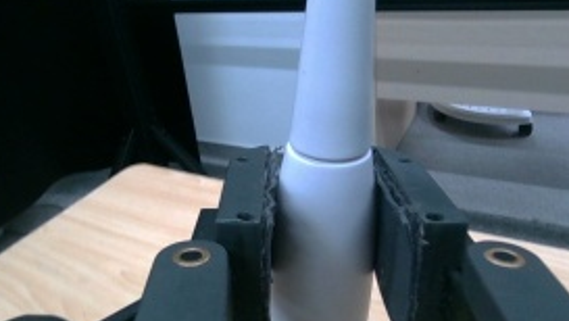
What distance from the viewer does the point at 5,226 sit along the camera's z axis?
1.247 m

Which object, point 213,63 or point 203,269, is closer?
point 203,269

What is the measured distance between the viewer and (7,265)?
48.5 centimetres

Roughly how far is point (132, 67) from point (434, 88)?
913 millimetres

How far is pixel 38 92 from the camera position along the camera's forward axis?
49.25 inches

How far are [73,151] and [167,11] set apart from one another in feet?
1.681

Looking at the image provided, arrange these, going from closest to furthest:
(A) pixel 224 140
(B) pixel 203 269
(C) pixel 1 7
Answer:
(B) pixel 203 269
(C) pixel 1 7
(A) pixel 224 140

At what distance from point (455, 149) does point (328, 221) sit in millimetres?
1663

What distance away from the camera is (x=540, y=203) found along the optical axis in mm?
1316

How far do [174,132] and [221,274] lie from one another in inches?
63.19

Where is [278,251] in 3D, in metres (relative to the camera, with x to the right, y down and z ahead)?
(-0.001, 0.019, 0.094)

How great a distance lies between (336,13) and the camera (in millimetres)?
79

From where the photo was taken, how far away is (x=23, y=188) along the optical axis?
1.261 m

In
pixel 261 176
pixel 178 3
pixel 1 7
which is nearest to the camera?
pixel 261 176

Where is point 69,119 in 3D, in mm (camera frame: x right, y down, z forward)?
(-645, -122, 1349)

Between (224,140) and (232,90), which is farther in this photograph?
(224,140)

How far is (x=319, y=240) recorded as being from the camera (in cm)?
8.9

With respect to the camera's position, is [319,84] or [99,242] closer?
[319,84]

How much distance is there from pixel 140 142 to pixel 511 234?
3.791 ft

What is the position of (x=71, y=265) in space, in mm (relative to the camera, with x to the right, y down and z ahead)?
(-223, 111, 473)

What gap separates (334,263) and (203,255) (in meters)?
0.031

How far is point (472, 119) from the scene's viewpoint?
65.65 inches

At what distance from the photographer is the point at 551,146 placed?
1.569 m
